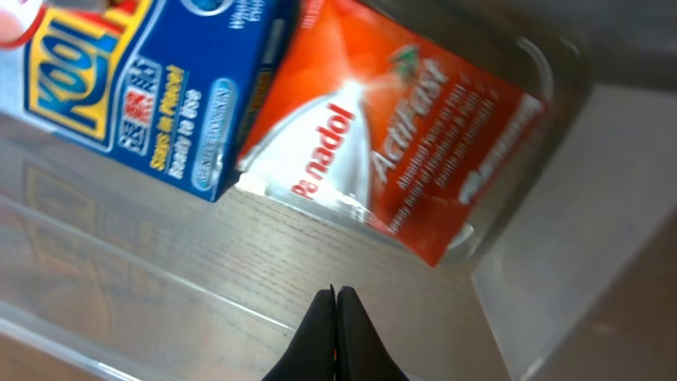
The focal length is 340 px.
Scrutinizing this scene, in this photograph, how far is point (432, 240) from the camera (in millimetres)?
127

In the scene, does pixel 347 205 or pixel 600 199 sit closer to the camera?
pixel 347 205

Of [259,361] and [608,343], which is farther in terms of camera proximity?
[259,361]

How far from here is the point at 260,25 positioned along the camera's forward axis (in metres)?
0.117

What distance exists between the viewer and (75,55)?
0.131 meters

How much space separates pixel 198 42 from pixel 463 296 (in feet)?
0.553

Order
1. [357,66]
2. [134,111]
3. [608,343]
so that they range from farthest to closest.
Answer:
[608,343] > [134,111] > [357,66]

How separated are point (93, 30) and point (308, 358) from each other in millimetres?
140

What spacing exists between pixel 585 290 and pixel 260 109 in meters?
0.174

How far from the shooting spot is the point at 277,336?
0.206 meters

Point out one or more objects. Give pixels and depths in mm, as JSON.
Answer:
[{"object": "orange Panadol ActiFast box", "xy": [424, 148], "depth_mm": 117}]

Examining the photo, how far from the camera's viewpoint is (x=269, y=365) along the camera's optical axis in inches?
8.48

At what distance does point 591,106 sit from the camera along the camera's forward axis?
139 mm

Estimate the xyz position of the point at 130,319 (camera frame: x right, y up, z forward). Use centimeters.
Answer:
(-13.3, -8.5, 22.1)

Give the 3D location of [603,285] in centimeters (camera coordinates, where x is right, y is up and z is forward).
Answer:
(13.0, -4.7, 16.4)

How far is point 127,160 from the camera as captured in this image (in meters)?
0.146

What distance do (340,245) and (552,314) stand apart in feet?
0.375

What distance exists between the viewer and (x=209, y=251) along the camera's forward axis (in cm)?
19.2
